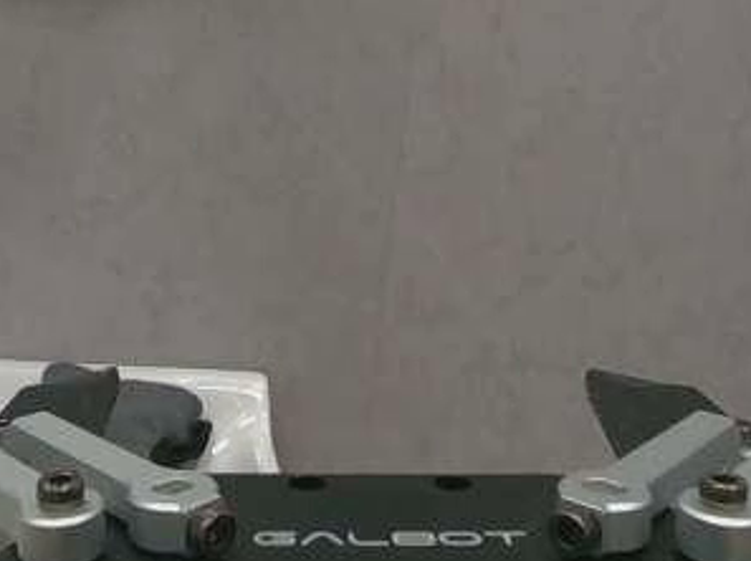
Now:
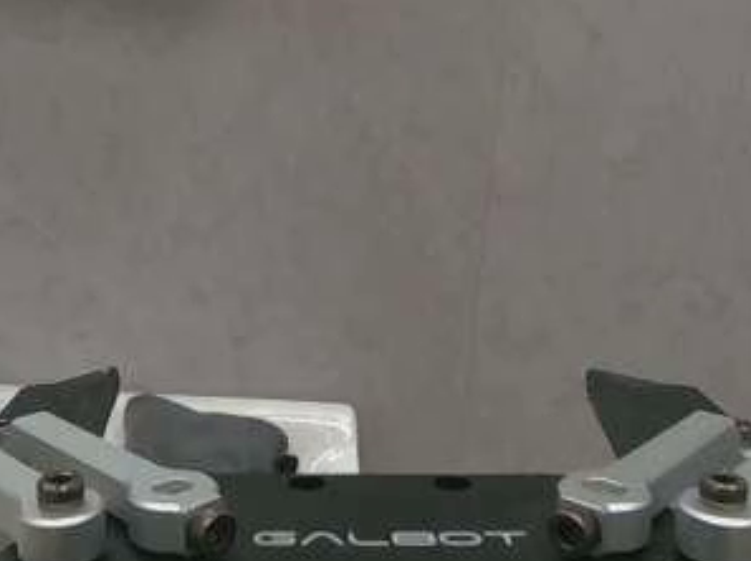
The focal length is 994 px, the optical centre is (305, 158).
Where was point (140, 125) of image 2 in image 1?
[59, 100]
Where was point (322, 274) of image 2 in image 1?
[237, 247]
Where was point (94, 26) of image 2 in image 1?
[14, 2]
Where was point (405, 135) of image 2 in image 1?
[319, 113]
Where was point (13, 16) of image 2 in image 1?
out of view
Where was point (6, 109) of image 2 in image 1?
out of view
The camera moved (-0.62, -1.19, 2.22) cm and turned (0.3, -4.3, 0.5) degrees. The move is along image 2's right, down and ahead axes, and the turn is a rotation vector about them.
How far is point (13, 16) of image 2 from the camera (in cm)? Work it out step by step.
Same point in image 1: out of view, so can't triangulate
Depth ≈ 62.3 cm
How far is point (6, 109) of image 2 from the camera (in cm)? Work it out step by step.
Same point in image 1: out of view, so can't triangulate
Depth ≈ 63.4 cm
